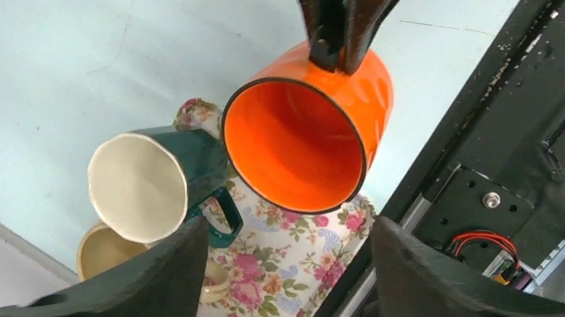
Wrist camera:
To get to the dark green mug near <152, 176>, does the orange mug near <304, 125> need to travel up or down in the frame?
Answer:
Down
right or left: where does the dark green mug near <152, 176> have to go to get to the orange mug near <304, 125>?
Answer:
Right
